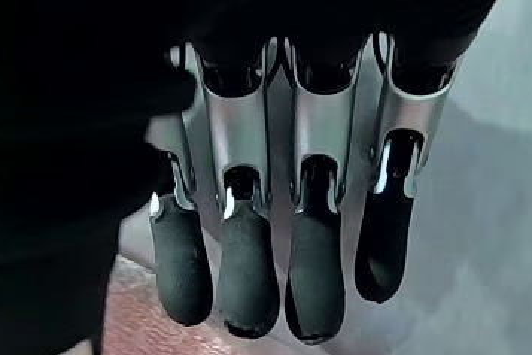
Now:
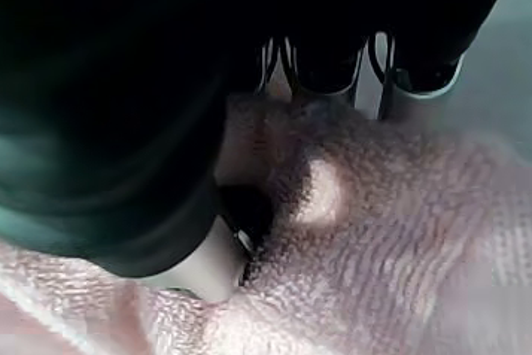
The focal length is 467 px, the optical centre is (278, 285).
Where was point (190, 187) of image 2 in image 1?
on the gripper
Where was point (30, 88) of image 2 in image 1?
on the gripper
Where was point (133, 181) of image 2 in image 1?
on the gripper
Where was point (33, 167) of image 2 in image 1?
on the gripper
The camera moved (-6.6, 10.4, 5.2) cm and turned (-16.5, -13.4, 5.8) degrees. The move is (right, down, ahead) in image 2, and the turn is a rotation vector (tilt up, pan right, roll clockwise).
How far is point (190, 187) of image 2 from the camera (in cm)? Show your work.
Same point in image 1: it moves with the camera, so can't triangulate
Depth ~ 6.9 cm
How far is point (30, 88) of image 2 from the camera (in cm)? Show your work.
Same point in image 1: it moves with the camera, so can't triangulate
Depth ~ 4.5 cm
